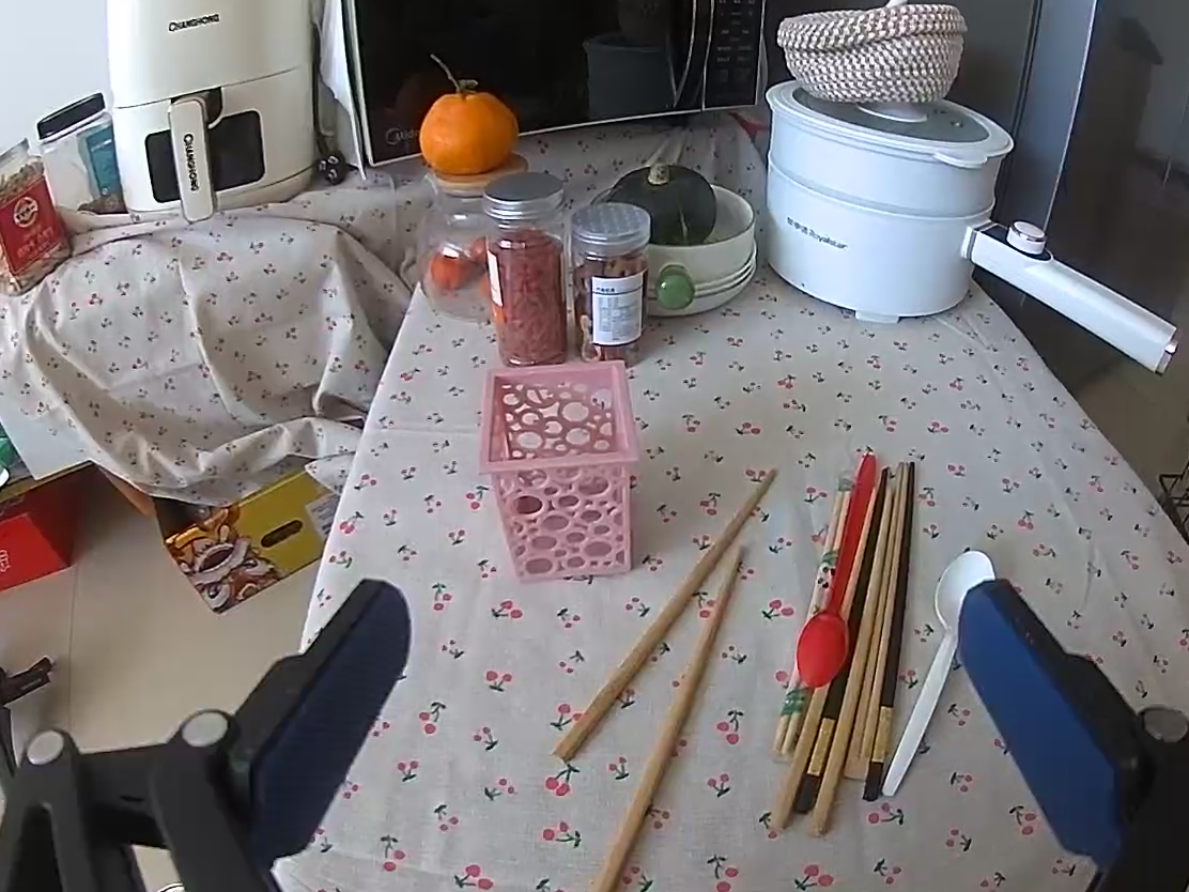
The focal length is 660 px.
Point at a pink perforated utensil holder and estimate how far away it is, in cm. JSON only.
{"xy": [546, 497], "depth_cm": 31.8}
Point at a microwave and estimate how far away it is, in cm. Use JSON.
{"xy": [582, 5], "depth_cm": 55.9}
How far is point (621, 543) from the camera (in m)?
0.351
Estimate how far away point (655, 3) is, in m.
0.592
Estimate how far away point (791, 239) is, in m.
0.580
